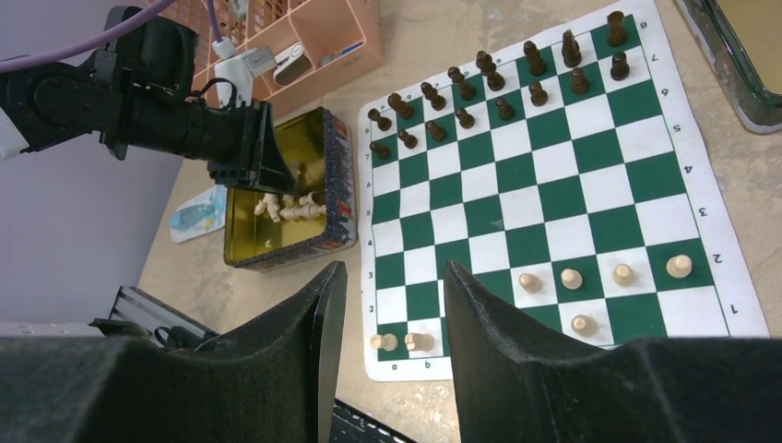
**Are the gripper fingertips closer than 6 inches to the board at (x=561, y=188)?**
No

